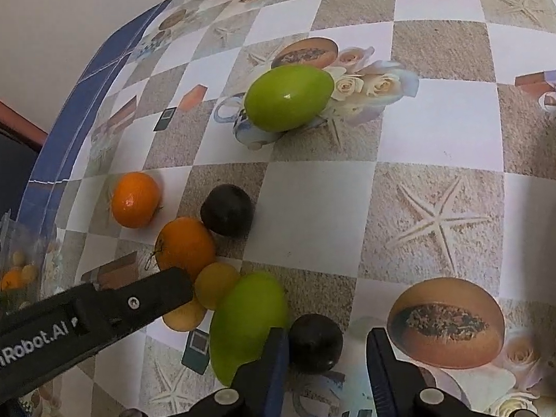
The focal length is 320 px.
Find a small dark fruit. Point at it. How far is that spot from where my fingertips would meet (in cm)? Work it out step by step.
Where the fingertips would meet: pixel (327, 343), depth ≈ 12.9 cm
Small dark fruit: pixel (315, 338), depth ≈ 12.7 cm
Forward = object depth − fingertip depth = 12.7 − 12.9 = -0.2 cm
Right of the fingertips ≈ -0.5 cm
Down from the fingertips ≈ -0.3 cm
Distance = √(forward² + right² + down²) = √((-0.2)² + (-0.5)² + (-0.3)²) = 0.6 cm
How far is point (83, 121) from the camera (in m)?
0.333
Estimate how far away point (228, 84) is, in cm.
21.7
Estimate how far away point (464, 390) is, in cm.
11.7
